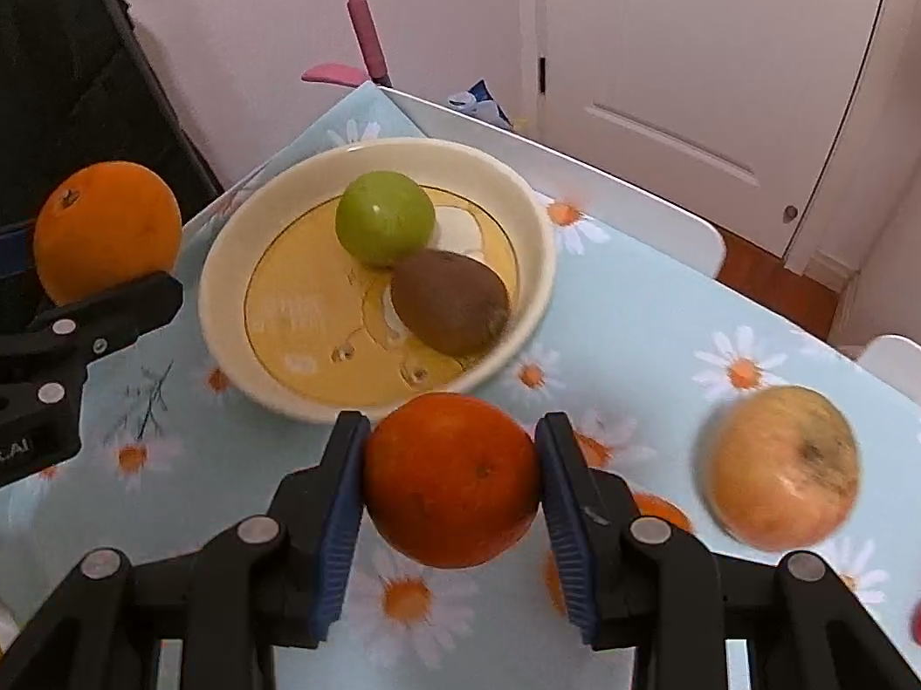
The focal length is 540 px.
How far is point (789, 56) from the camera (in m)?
0.834
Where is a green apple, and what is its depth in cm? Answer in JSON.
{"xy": [382, 217], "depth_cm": 28.1}
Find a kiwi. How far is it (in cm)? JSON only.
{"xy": [451, 300], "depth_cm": 25.4}
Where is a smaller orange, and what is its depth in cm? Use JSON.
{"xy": [451, 480], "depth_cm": 10.0}
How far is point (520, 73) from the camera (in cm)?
134.5
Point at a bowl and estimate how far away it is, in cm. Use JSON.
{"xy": [238, 257], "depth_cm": 31.4}
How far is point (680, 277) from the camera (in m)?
0.290
